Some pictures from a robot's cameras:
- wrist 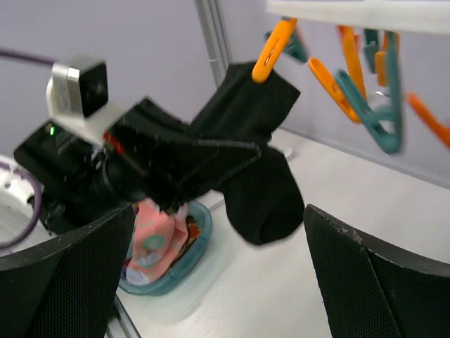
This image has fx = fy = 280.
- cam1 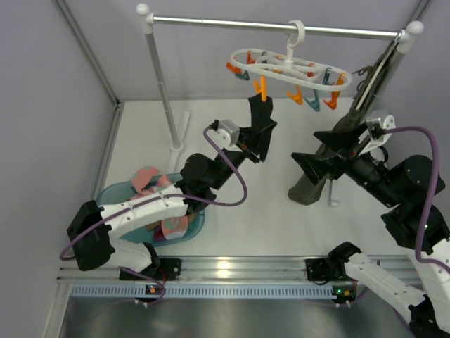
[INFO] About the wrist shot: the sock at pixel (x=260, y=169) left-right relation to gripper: Right
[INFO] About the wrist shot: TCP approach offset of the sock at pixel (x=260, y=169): 0.08 m
